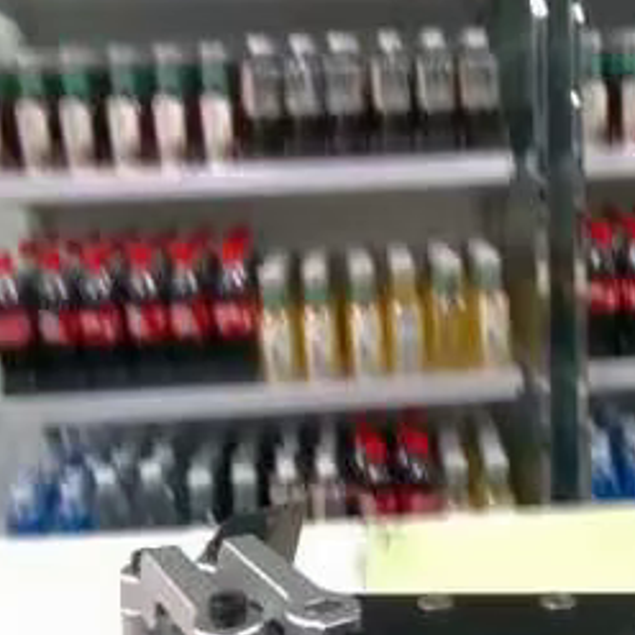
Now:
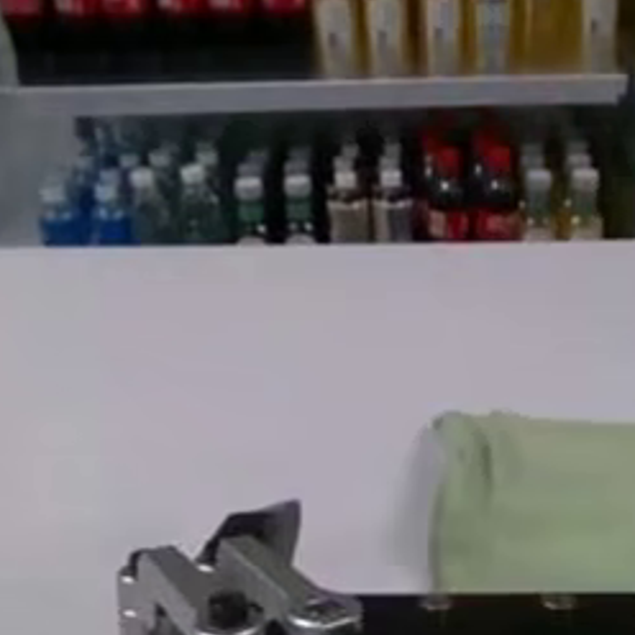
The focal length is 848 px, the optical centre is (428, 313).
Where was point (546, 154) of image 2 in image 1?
[461, 440]
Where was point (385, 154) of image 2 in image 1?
[321, 445]
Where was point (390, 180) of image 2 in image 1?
[325, 468]
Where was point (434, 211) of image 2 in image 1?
[364, 492]
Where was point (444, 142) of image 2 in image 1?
[372, 432]
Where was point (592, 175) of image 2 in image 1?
[502, 456]
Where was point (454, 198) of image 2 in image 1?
[381, 480]
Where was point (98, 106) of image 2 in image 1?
[70, 415]
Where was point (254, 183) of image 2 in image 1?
[205, 474]
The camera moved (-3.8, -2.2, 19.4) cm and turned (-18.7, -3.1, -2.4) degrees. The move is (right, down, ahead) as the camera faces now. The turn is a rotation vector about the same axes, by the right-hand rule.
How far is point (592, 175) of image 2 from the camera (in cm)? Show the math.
Same point in image 1: (502, 456)
Lens distortion: small
With the camera's turn undone = (502, 456) rotated by (18.7, 3.1, 2.4) degrees = (548, 181)
Disparity in x = 548 - 592 = -44 px
Pixels from centre = 548 - 428 = 120 px
Depth = (focal length * move right - pixels from centre * move ahead) / disparity = (848 * (-3.8) - 120 * 19.4) / (-44) = (-3222.4 - 2328) / (-44) = -5550.4 / (-44) = 126.1 cm
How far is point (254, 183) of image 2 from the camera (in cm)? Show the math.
Same point in image 1: (205, 474)
Lens distortion: small
With the camera's turn undone = (205, 474) rotated by (18.7, 3.1, 2.4) degrees = (254, 186)
Disparity in y = 186 - 183 = 3 px, too small to triangulate
Estimated depth ≈ 128.8 cm
